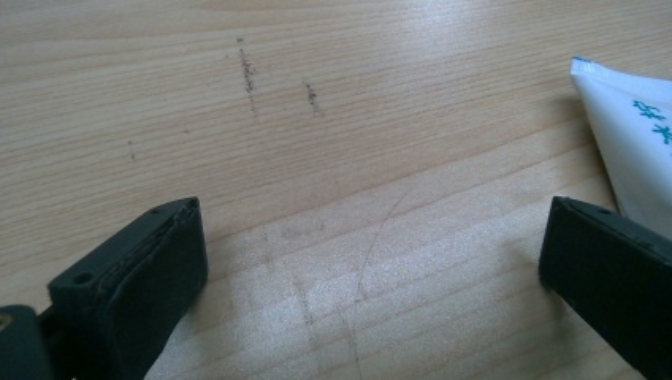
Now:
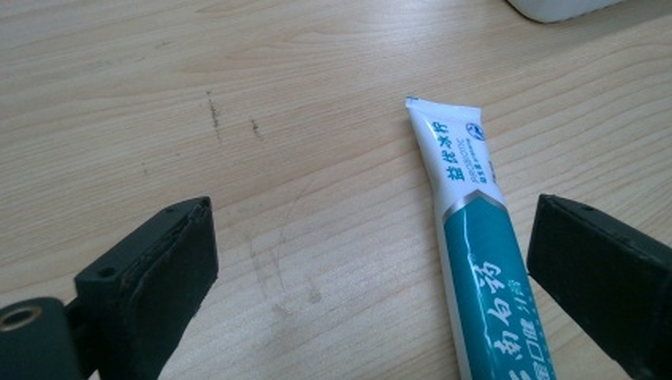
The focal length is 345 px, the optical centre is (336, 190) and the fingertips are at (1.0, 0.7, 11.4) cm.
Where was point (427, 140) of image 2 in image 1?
[628, 131]
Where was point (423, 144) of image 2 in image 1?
[617, 138]
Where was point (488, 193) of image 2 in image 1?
out of view
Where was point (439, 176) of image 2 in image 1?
[660, 191]
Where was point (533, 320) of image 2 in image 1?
out of view
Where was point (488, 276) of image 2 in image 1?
out of view
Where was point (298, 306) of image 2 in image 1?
out of view
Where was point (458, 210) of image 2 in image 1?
out of view
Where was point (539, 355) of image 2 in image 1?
out of view
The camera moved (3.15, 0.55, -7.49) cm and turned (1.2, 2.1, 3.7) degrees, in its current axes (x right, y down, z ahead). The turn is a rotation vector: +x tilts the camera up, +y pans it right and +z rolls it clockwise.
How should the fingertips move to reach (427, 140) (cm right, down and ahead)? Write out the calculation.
Same point in image 1: (628, 131)
Lens distortion: small
With the camera's turn undone = (628, 131) rotated by (-1.2, -2.1, -3.7) degrees = (602, 122)
Disparity in x = 602 - 427 = 175 px
Pixels from centre = 602 - 336 = 266 px
Depth = (focal length * move right - pixels from centre * move ahead) / disparity = (345 * 3.15 - 266 * (-7.49)) / 175 = (1086.75 - (-1992.34)) / 175 = 3079.09 / 175 = 17.6 cm
Right of the camera = (x - centre x) * depth / focal length = (427 - 336) * 17.6 / 345 = 4.6 cm
Down from the camera = (y - centre y) * depth / focal length = (140 - 190) * 17.6 / 345 = -2.6 cm
Offset = (right, down, depth) - fingertips = (4.6, -2.6, 17.6) - (1.0, 0.7, 11.4) = (3.6, -3.3, 6.2) cm
Would closing now pinch that exact spot? no
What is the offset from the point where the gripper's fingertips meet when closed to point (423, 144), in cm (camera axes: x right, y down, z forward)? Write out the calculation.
Same point in image 1: (617, 138)
Lens distortion: small
With the camera's turn undone = (617, 138) rotated by (-1.2, -2.1, -3.7) degrees = (592, 130)
Disparity in x = 592 - 423 = 169 px
Pixels from centre = 592 - 336 = 256 px
Depth = (focal length * move right - pixels from centre * move ahead) / disparity = (345 * 3.15 - 256 * (-7.49)) / 169 = (1086.75 - (-1917.44)) / 169 = 3004.19 / 169 = 17.8 cm
Right of the camera = (x - centre x) * depth / focal length = (423 - 336) * 17.8 / 345 = 4.5 cm
Down from the camera = (y - centre y) * depth / focal length = (144 - 190) * 17.8 / 345 = -2.4 cm
Offset = (right, down, depth) - fingertips = (4.5, -2.4, 17.8) - (1.0, 0.7, 11.4) = (3.5, -3.1, 6.4) cm
Would closing now pinch that exact spot? no
